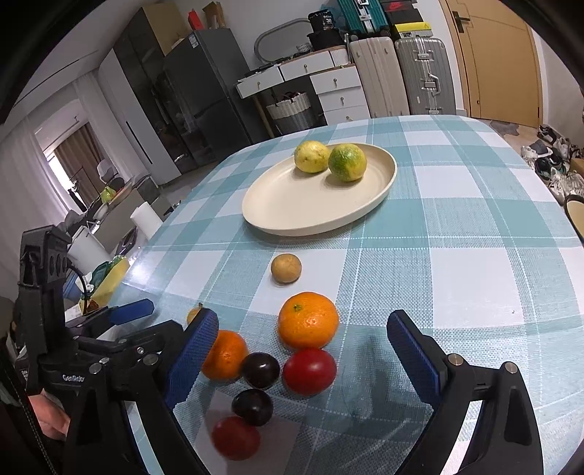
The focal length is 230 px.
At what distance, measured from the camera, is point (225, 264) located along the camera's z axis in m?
0.248

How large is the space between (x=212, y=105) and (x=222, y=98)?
0.134 metres

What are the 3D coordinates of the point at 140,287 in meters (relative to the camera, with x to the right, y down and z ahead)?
(-0.263, 0.056, 0.291)

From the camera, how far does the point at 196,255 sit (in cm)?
28.6

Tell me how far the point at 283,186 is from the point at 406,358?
0.284 meters

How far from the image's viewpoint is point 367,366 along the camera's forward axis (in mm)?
126

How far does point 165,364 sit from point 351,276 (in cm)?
14.8

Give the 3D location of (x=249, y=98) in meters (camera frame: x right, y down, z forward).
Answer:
(-0.486, -1.397, 1.638)

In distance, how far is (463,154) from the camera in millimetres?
244

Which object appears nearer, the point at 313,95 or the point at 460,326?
the point at 460,326

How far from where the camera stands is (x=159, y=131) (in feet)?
6.714

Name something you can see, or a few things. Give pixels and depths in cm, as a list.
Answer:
- red tomato (309,371): 11.3 cm
- small brown fruit (285,269): 18.3 cm

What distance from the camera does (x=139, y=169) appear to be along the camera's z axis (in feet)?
8.217

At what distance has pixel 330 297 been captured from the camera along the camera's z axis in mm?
173

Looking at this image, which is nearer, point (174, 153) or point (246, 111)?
point (246, 111)

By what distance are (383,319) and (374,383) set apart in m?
0.046

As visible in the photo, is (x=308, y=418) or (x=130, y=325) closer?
(x=308, y=418)

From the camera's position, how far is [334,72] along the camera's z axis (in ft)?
3.857
